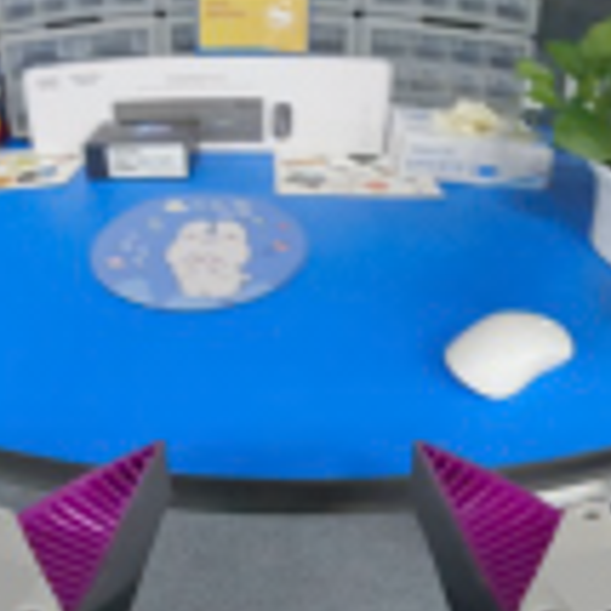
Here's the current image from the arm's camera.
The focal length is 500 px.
camera-to-white mouse near 511,351 distance (cm) = 35.1
nearer of the round grey mat near 202,254 and the white box near 242,122 = round grey mat
distance camera to the spot at pixel 8,448 (cm) = 28.7
extra depth of the spot at pixel 54,219 over the spot at pixel 551,448 (cm) = 20.9
the spot at pixel 299,71-the spot at pixel 379,476 closer to camera = spot at pixel 379,476
the spot at pixel 488,436 observed depth (cm) = 32.3
straight-line distance the white box near 242,122 to the white mouse near 511,351 (cm) = 48.3
